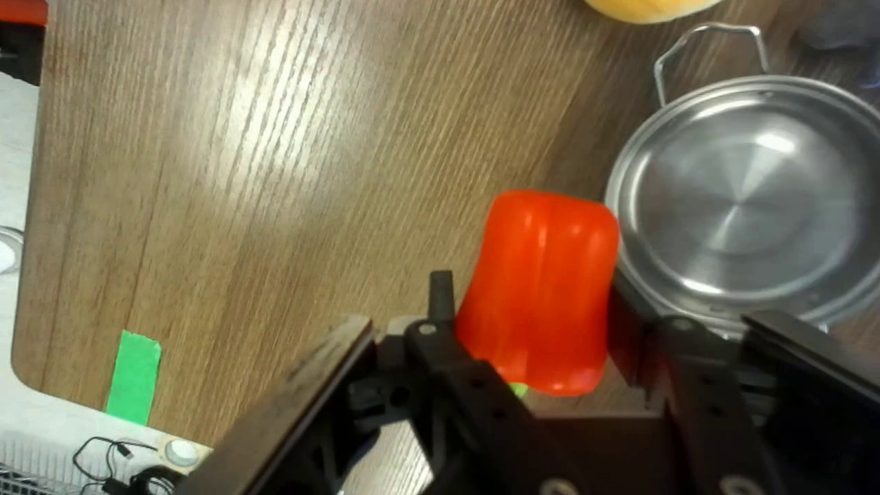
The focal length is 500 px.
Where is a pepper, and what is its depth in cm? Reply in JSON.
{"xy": [543, 275], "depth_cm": 14.8}
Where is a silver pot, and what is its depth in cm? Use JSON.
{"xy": [742, 205], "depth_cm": 23.5}
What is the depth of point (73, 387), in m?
0.284
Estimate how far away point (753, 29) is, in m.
0.210
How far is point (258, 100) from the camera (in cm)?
22.8
